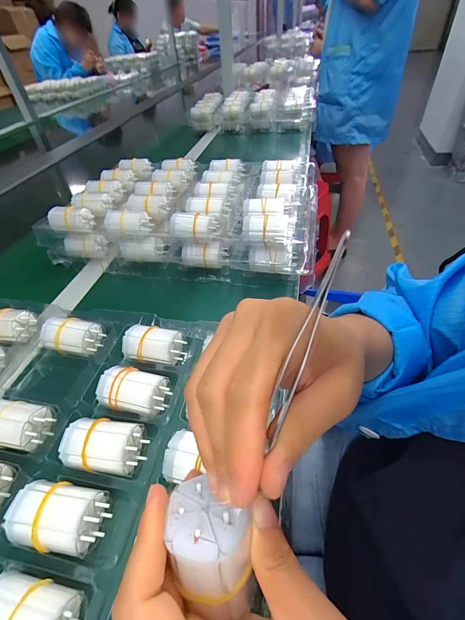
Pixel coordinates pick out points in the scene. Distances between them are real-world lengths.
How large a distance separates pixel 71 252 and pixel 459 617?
53.6 centimetres

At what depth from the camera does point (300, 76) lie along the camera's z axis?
1.24m

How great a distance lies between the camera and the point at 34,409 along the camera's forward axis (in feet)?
0.87

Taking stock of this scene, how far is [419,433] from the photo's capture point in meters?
0.23

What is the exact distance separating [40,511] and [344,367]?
22.5cm

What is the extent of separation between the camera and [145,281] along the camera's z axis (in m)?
0.44

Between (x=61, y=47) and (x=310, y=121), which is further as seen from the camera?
(x=61, y=47)

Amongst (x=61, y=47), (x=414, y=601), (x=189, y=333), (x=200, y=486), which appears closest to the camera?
(x=200, y=486)

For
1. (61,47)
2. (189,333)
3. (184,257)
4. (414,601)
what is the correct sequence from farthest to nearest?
(61,47), (184,257), (189,333), (414,601)

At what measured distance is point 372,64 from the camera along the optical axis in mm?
1187

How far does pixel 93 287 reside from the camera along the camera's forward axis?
17.90 inches

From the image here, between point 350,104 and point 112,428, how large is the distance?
4.664ft

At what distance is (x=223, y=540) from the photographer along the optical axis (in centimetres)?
12.4

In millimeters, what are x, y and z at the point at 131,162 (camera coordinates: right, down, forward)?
(-190, -275, 563)

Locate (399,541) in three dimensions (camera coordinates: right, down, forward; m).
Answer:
(0.117, 0.162, 0.211)

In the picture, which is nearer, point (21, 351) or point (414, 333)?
point (414, 333)

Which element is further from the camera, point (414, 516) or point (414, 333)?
point (414, 333)

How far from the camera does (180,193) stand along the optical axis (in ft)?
1.73

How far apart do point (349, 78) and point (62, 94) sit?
4.419 feet

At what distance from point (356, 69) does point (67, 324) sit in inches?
56.23

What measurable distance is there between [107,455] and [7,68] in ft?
5.15

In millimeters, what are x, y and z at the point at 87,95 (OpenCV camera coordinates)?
(-741, -1102, 1544)

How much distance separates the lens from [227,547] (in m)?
0.12
